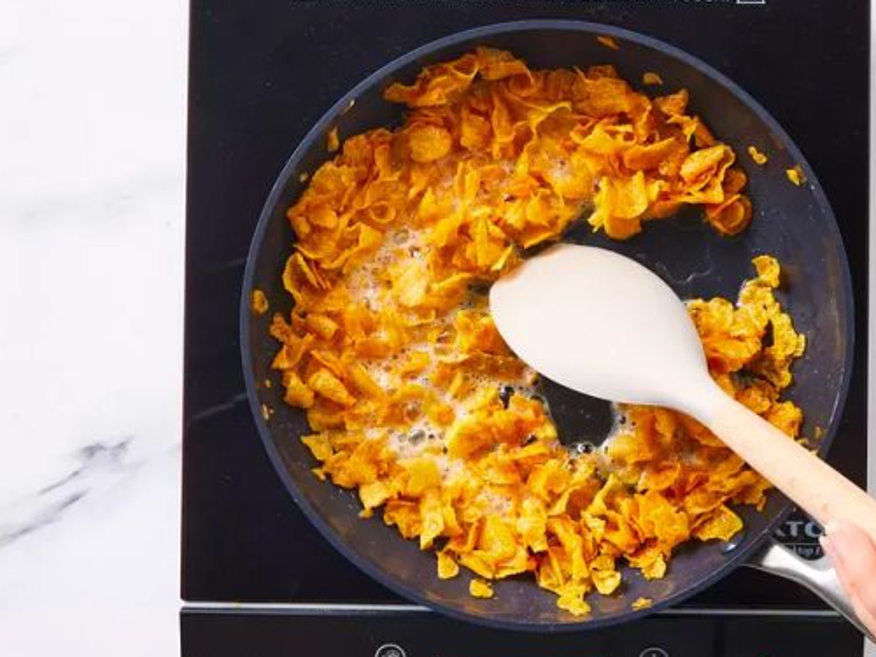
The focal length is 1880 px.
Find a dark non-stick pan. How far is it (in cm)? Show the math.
Position in the image: (582, 416)
Opposite edges: (309, 510), (808, 169)
Apparent span = √((808 − 309)² + (510 − 169)²) = 604 px
Real span ≈ 25.1 cm
Depth = focal length × real span / apparent span = 1880 × 25.1 / 604 = 78.1 cm
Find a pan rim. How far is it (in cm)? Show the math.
Position in the image: (286, 183)
Opposite edges: (417, 51), (659, 608)
Apparent span = √((659 − 417)² + (608 − 51)²) = 607 px
Real span ≈ 24.0 cm
Depth = focal length × real span / apparent span = 1880 × 24.0 / 607 = 74.3 cm
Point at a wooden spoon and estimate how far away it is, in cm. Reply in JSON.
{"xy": [670, 370], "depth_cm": 76.0}
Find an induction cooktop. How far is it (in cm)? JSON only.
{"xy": [237, 508], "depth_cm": 80.7}
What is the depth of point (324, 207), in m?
0.791
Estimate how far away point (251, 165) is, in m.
0.809
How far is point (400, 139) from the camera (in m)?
0.807
